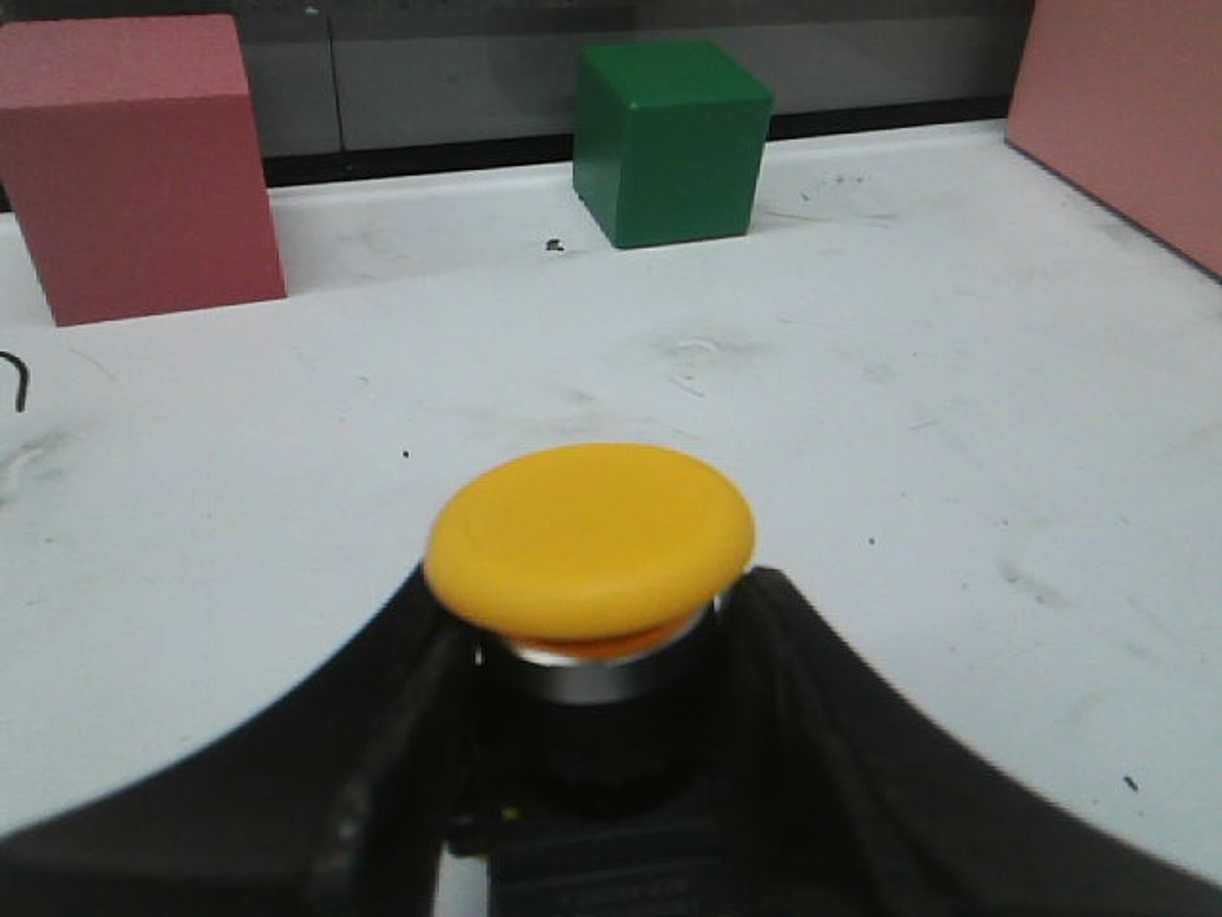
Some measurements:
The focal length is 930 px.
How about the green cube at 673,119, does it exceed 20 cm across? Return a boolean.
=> False
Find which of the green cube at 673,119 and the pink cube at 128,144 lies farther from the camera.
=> That would be the green cube.
